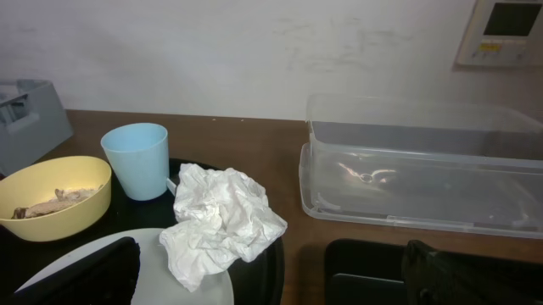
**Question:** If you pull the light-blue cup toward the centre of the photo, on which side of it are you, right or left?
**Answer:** Right

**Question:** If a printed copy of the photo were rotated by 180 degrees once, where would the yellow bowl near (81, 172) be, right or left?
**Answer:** Right

